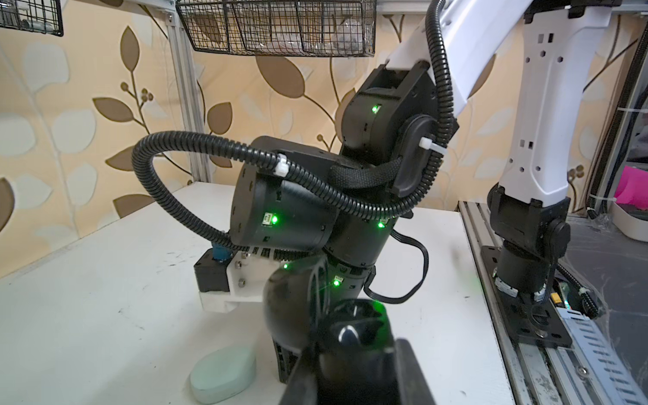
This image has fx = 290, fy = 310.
The depth of the surface at (102, 382) is 32.9 centimetres.
The depth of the surface at (545, 204) is 30.5 centimetres.
The depth of the surface at (24, 394) is 32.4 centimetres.
The depth of the surface at (286, 380) is 30.0 centimetres.
The depth of the surface at (543, 345) is 31.8 centimetres.
The depth of the surface at (440, 109) is 18.8 centimetres.
The estimated distance from the surface at (545, 204) to the surface at (543, 345) is 15.7 centimetres.
